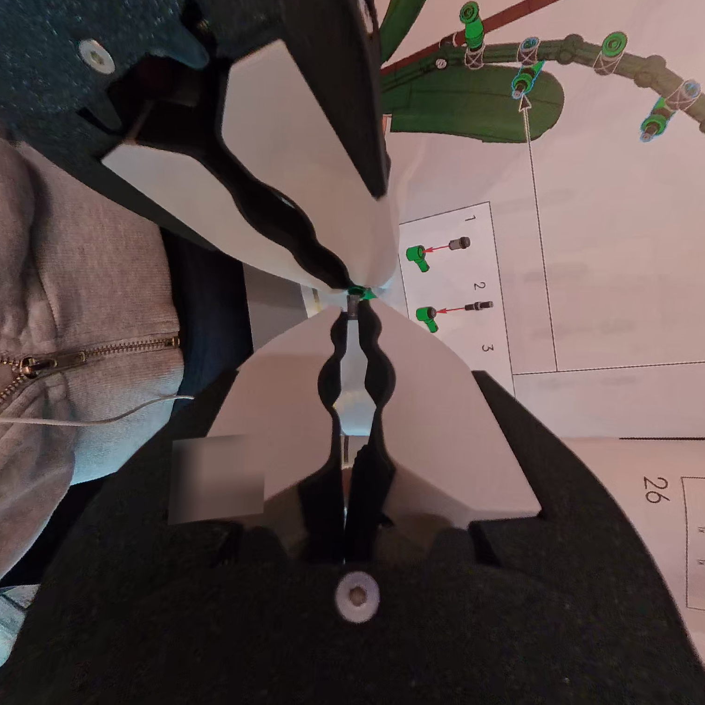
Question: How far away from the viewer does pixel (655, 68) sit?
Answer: The depth is 10.3 cm.

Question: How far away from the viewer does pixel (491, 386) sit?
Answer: The depth is 9.0 cm.

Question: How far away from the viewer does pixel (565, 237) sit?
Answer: The depth is 12.2 cm.

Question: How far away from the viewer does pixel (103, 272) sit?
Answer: The depth is 21.3 cm.

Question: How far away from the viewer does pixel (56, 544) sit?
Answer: The depth is 34.3 cm.

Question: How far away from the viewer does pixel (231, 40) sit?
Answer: The depth is 6.5 cm.

